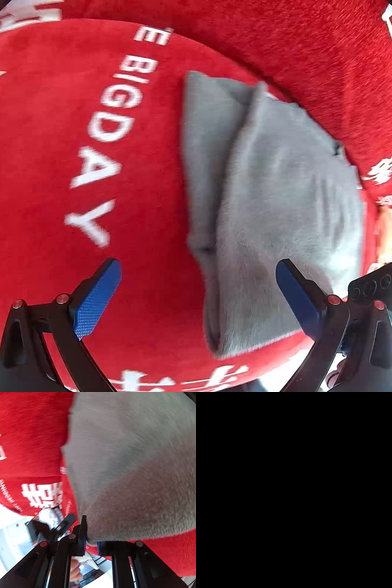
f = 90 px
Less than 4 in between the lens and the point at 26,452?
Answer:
nope
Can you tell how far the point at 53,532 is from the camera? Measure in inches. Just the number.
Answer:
6.6
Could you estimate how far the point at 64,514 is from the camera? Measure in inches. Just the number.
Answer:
27.3
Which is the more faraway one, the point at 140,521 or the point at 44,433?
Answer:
point at 44,433
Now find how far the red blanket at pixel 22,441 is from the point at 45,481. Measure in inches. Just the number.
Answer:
12.0
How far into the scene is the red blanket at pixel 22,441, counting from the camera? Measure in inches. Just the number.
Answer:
7.1
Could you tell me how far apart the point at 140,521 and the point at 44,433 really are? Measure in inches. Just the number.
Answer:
11.8
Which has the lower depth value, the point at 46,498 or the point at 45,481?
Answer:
point at 45,481
